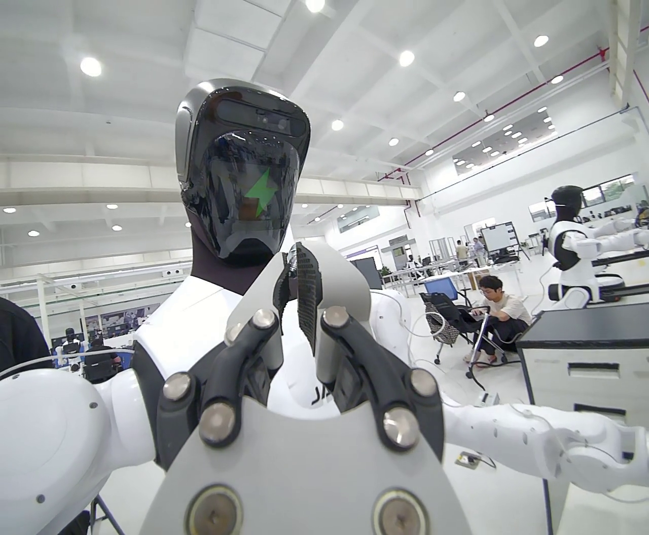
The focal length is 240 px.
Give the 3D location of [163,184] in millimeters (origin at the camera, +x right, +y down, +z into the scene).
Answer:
(-2226, -1168, 3657)

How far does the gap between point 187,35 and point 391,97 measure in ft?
9.44

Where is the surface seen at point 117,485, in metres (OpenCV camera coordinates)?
(-1.521, 1.774, 1.789)

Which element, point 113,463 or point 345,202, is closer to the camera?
point 113,463

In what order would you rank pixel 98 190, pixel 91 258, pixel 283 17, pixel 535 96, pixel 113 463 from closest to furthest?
pixel 113 463 < pixel 283 17 < pixel 98 190 < pixel 535 96 < pixel 91 258

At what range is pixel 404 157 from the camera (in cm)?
549.6

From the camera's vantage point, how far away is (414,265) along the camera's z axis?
17.490 feet

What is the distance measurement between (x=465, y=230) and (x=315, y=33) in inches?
181.91

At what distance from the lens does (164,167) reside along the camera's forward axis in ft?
12.31

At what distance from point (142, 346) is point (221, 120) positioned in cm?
24.9

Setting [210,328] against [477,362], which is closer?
[210,328]

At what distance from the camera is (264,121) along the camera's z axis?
0.27 meters

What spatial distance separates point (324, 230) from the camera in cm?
622.7

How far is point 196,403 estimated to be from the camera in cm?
6.8

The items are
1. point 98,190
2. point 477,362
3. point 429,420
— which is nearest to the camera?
point 429,420

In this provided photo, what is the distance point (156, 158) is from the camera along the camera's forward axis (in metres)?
3.81

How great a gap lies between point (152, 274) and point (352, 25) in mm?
5641

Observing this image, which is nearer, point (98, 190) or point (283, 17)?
point (283, 17)

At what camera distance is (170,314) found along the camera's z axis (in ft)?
0.91

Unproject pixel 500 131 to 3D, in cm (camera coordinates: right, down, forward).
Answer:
(373.7, -256.1, 443.7)

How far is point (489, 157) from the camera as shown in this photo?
15.315 ft

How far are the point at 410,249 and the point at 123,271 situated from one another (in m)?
6.33

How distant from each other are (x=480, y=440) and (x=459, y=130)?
5.96 metres
